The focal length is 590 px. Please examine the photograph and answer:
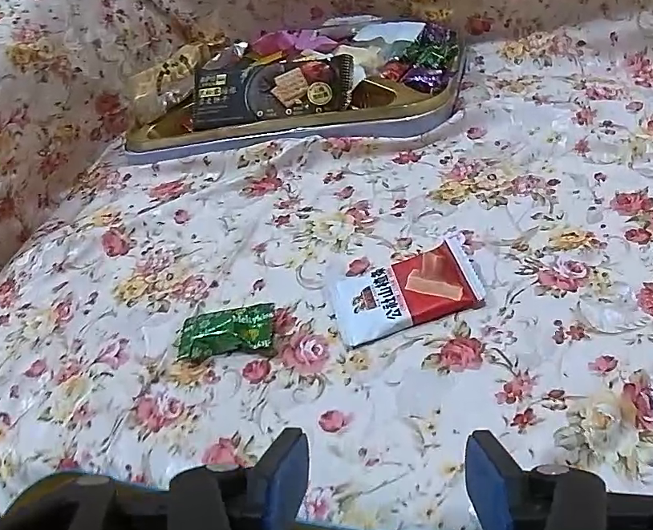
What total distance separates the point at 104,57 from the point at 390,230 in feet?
1.261

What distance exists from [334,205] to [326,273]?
72mm

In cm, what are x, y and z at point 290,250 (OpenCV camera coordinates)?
(-2.3, -0.9, 38.8)

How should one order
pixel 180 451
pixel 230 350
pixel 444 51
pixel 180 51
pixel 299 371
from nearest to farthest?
1. pixel 180 451
2. pixel 299 371
3. pixel 230 350
4. pixel 444 51
5. pixel 180 51

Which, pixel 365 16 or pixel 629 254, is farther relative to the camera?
pixel 365 16

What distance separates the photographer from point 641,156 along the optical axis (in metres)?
0.373

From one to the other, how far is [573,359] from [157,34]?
55.5 centimetres

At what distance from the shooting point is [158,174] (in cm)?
51.1

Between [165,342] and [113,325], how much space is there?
0.051 m

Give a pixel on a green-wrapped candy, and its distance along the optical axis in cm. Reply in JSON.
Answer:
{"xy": [227, 329], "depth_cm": 32.3}

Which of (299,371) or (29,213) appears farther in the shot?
(29,213)

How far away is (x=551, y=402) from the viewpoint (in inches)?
9.88

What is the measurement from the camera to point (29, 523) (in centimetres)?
7.4

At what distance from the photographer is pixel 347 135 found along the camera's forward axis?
1.483 feet

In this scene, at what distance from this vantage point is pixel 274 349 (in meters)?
0.323

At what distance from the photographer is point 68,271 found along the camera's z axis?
0.436 m

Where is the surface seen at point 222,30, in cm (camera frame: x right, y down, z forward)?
(-12.1, -26.5, 63.7)

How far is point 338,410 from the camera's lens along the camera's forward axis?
11.07 inches
